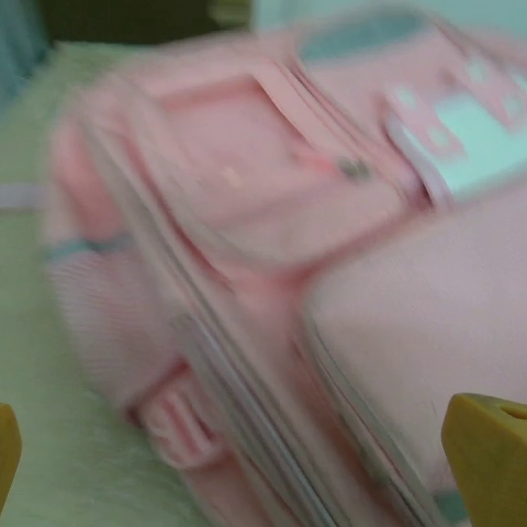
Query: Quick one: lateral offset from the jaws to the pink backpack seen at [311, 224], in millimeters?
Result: 37 mm right
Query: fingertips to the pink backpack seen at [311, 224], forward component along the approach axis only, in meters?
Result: 0.120 m
